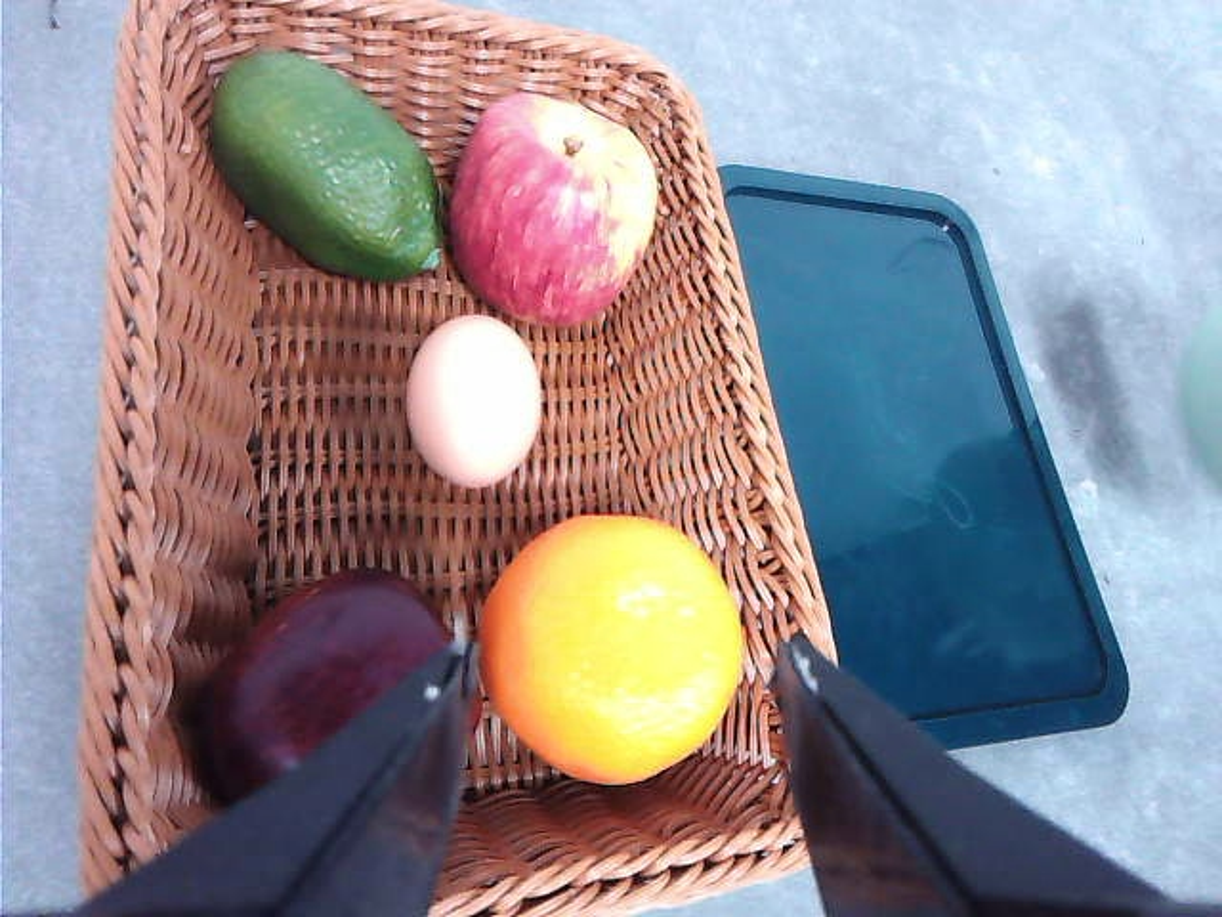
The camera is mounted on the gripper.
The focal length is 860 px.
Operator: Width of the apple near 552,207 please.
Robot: Roughly 67 mm.
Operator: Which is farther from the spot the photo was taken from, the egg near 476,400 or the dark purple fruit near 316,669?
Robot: The egg.
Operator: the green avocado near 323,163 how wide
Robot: Roughly 55 mm.
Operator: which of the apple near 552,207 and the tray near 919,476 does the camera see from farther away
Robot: The tray.
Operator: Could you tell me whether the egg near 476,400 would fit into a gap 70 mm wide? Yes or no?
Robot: Yes.
